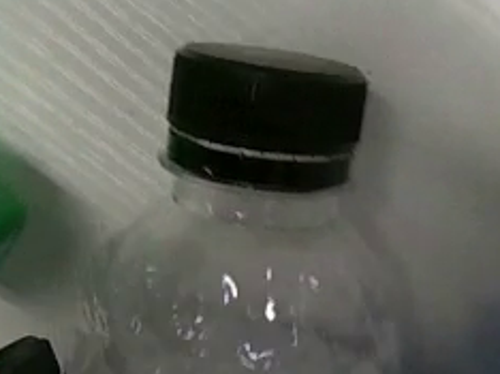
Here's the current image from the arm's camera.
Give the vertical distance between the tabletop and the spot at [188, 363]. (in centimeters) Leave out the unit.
5.4
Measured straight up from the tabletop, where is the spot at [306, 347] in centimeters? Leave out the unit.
4.7
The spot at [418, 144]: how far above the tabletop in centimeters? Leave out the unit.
0.0
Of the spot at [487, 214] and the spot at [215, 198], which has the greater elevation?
spot at [215, 198]
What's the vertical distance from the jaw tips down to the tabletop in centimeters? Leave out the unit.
3.4
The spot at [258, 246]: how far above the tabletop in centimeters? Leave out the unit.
4.1
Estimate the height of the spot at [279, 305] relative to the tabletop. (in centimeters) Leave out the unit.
4.5
